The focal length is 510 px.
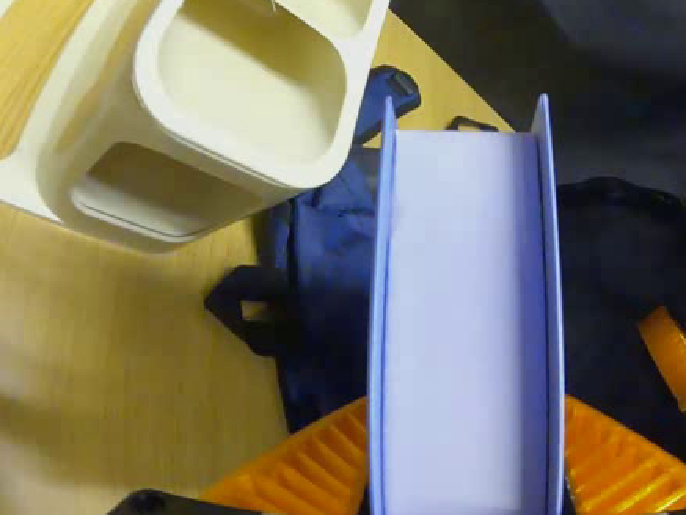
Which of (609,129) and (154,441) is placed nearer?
(154,441)

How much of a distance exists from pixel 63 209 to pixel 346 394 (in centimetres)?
21.7

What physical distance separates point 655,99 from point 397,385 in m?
0.746

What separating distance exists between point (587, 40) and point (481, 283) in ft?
2.010

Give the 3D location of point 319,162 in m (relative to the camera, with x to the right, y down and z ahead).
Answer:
(-0.010, -0.043, 0.203)

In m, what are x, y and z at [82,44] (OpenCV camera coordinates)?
(-0.179, -0.142, 0.267)

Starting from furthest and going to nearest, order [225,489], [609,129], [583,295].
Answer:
[609,129] > [583,295] > [225,489]

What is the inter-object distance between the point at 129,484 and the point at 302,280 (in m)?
0.183

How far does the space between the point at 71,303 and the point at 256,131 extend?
0.503 ft

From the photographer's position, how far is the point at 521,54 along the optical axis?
593 millimetres

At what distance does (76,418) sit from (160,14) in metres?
0.220

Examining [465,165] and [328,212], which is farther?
[328,212]

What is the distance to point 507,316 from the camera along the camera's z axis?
0.102 metres

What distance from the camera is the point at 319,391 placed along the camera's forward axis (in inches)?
12.75

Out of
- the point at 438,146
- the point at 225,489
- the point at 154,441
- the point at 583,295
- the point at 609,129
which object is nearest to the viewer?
the point at 225,489

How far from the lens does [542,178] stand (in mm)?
106

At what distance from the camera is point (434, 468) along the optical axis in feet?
0.321

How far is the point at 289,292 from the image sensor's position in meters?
0.323

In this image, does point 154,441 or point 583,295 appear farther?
point 583,295

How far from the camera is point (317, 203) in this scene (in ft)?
1.139

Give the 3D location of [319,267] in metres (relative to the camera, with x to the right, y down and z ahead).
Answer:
(-0.016, 0.008, 0.336)

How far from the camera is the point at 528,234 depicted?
0.105 m

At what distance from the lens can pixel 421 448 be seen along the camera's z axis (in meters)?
0.100
